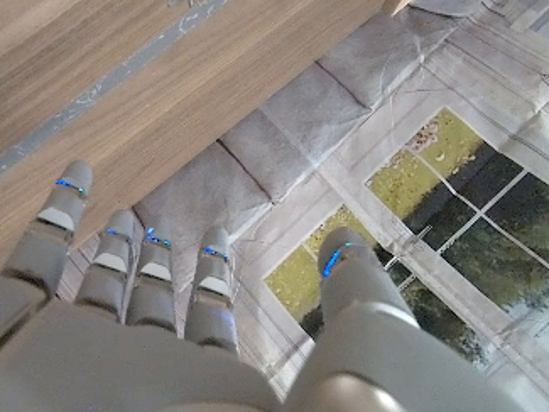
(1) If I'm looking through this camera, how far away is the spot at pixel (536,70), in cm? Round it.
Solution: Approx. 64 cm.
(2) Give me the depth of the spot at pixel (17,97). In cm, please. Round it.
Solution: Approx. 20 cm.
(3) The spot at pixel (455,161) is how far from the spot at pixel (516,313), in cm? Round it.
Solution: Approx. 19 cm.
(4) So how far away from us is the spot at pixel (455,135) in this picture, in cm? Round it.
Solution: Approx. 60 cm.
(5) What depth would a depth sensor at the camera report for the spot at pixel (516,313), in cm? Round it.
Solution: Approx. 53 cm.
